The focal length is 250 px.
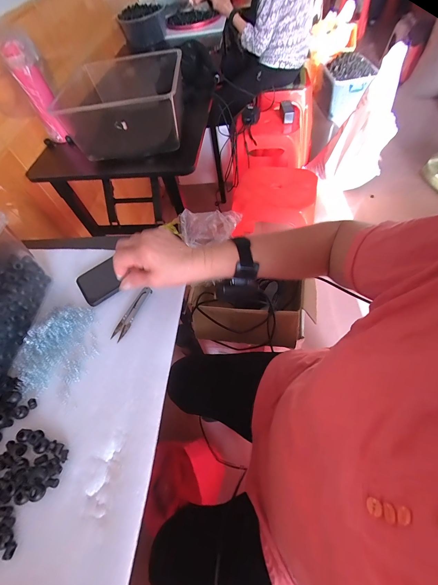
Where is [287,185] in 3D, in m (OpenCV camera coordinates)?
(0.276, -0.433, 1.021)

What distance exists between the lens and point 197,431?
3.126 feet

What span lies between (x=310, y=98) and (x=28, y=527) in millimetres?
2209

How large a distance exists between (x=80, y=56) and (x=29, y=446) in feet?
5.760

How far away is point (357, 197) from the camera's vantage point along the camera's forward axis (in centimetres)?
160.8

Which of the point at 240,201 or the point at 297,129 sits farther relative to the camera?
the point at 297,129

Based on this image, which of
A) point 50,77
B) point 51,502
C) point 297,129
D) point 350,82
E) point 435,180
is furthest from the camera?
point 350,82

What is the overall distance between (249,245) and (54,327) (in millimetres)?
344

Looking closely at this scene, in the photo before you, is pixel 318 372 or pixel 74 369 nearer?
pixel 318 372

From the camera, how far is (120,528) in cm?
29.3

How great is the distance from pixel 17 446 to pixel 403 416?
17.75 inches

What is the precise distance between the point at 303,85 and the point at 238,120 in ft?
1.833

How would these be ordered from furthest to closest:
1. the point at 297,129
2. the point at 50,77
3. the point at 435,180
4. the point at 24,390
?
the point at 435,180
the point at 297,129
the point at 50,77
the point at 24,390

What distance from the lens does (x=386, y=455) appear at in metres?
0.207

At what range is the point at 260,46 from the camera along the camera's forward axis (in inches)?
46.29

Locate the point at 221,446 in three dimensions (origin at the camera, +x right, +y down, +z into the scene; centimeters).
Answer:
(0.8, 46.0, 76.5)

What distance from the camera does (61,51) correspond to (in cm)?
127.9

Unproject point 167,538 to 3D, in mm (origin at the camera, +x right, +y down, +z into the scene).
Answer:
(-104, 499, 522)

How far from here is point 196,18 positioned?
3.856 ft

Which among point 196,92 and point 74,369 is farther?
point 196,92

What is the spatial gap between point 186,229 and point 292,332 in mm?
350

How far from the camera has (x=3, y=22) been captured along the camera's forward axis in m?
0.615

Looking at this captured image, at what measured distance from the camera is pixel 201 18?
1.178 meters
